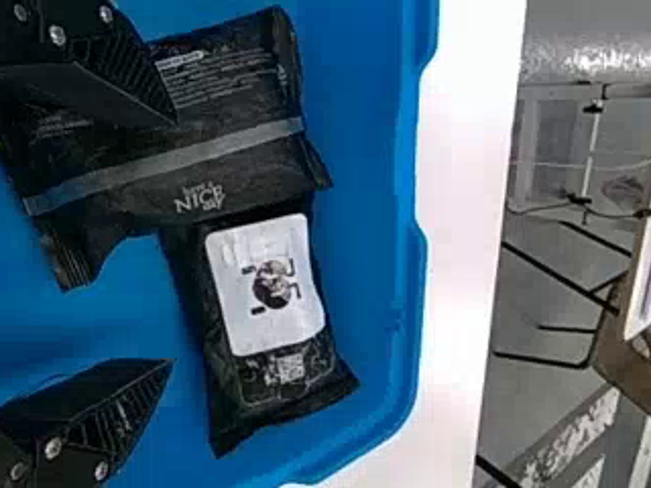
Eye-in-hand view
The depth of the white label at (255, 336) is 8.8 inches.
In camera coordinates, the large black packet at (163, 153) has a depth of 7.1 inches.
The camera sees point (200, 407) at a depth of 9.7 inches.
Along the optical axis, point (434, 125) lies beyond point (239, 332) by 3.6 inches.
